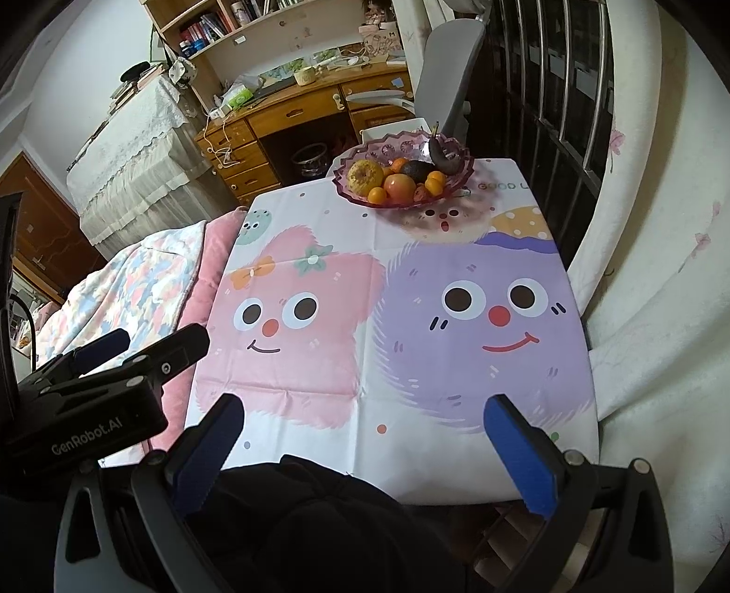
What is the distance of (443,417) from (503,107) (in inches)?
38.89

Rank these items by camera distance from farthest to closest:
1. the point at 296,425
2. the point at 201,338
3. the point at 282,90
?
the point at 282,90 > the point at 296,425 > the point at 201,338

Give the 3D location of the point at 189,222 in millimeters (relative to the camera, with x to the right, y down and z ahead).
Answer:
(-1144, -498, 1578)

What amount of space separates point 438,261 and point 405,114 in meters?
1.071

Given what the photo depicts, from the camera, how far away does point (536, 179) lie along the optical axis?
2.232ft

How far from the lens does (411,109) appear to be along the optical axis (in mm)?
968

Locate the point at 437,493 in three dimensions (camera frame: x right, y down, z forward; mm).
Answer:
(90, 238, 280)

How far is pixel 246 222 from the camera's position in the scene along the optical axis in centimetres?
66.1

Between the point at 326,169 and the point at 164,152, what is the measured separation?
39.94 inches

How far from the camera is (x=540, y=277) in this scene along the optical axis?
1.283 ft

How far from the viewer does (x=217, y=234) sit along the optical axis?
2.876 ft

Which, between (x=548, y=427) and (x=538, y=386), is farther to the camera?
(x=538, y=386)

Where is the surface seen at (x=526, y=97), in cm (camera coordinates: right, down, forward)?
(45.5, -57.4, 56.7)

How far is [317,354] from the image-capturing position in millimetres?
422

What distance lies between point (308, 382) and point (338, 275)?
0.188 meters

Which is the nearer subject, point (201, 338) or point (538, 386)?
point (201, 338)

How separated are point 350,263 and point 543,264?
13.10 inches

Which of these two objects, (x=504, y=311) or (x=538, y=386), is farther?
(x=504, y=311)

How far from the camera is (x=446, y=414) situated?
330 millimetres

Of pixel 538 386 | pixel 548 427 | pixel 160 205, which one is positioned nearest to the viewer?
pixel 548 427

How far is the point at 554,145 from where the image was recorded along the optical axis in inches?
19.99

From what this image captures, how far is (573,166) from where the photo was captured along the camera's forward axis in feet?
1.466

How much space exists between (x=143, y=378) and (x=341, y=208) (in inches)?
21.90
